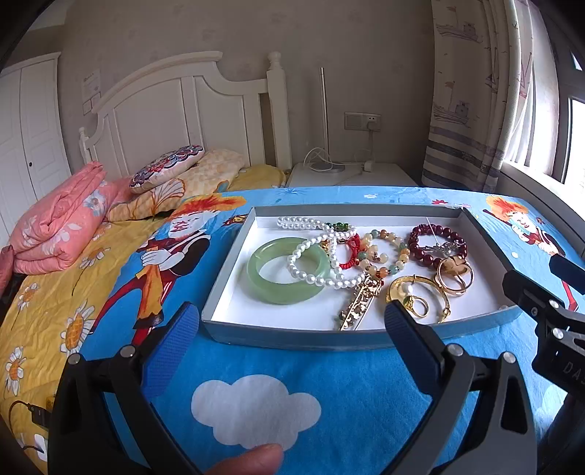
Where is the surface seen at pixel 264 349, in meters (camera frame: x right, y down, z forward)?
(-0.020, 0.083, 0.156)

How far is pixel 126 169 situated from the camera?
1129 millimetres

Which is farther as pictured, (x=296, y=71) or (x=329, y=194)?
(x=296, y=71)

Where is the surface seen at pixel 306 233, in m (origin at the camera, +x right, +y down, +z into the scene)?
(0.018, -0.009, 0.274)

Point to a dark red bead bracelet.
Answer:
[435, 241]

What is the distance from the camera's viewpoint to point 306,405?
0.119m

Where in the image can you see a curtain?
[472, 91]

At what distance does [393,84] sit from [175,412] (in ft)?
3.987

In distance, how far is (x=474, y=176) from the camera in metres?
0.593

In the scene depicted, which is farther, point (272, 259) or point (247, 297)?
point (272, 259)

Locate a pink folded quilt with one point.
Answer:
(59,227)

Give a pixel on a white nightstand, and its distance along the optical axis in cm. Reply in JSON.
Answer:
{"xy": [351, 175], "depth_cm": 85.8}

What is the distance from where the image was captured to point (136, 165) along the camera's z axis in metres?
1.109

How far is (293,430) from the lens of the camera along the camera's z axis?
10.4 centimetres

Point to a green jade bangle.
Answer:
(282, 270)

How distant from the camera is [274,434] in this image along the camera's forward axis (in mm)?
102

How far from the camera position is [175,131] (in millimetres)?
982

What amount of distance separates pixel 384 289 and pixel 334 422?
4.88 inches

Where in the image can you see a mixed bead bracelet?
(386, 254)

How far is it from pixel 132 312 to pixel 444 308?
30.3 centimetres

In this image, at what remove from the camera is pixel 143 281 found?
0.741 ft

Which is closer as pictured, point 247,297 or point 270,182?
point 247,297

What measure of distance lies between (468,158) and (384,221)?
0.682 metres
